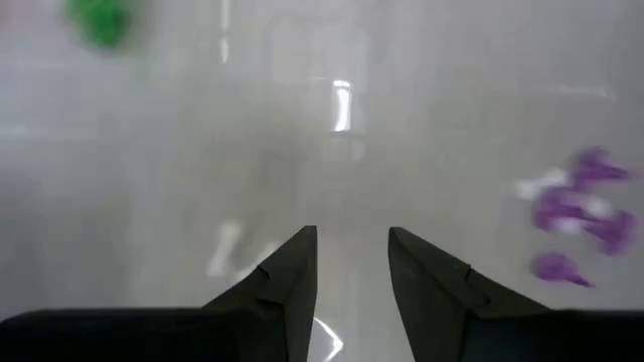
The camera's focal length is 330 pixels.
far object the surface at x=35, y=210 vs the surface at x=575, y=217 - the surface at x=575, y=217
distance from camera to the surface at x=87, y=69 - 12.8 cm
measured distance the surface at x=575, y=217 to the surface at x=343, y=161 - 12.3 cm
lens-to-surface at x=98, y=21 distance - 12.0 cm
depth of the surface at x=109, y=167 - 13.4 cm
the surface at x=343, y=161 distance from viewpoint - 14.6 cm
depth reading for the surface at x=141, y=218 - 13.9 cm
